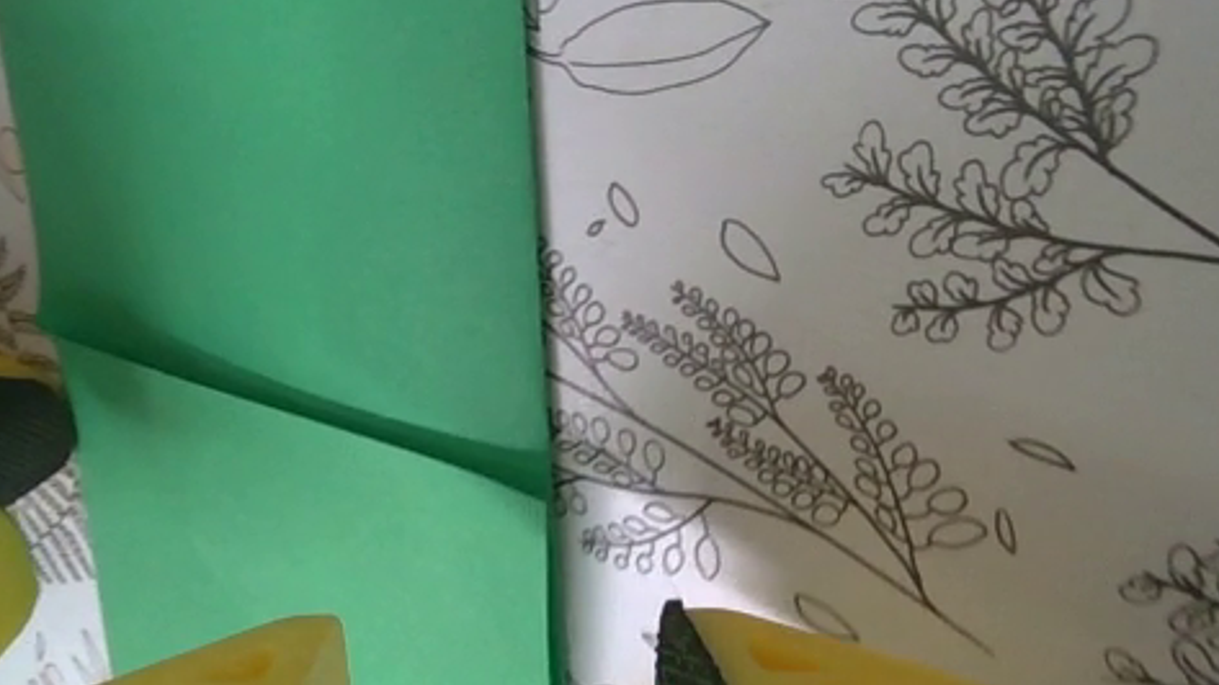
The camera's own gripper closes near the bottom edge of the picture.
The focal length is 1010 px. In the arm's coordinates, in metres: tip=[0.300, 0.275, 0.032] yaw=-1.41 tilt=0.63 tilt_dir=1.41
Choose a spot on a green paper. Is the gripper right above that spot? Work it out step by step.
Green paper: pixel (302, 516)
Spot straight below the gripper: (615, 558)
Offset right in the picture ≈ -0.048 m
Offset up in the picture ≈ -0.008 m (as if seen from straight overhead; perspective puts the point's pixel above the landing spot)
Picture right, in the arm's axes = (cos(yaw), sin(yaw)) = (cos(-1.41), sin(-1.41)) = (0.160, -0.987)
Picture up, in the arm's axes = (-sin(yaw), cos(yaw)) = (0.987, 0.160)
Move = offset right × picture right + offset up × picture up = -0.048 × (0.160, -0.987) + (-0.008) × (0.987, 0.160) = (-0.016, 0.046) m
Target = tip + move = (0.300, 0.275) + (-0.016, 0.046) = (0.284, 0.321) m
Length of the move = √((-0.016)² + 0.046²) = 0.049 m
Lined up (within 0.02 m)? 0.049 ≥ 0.02, so no
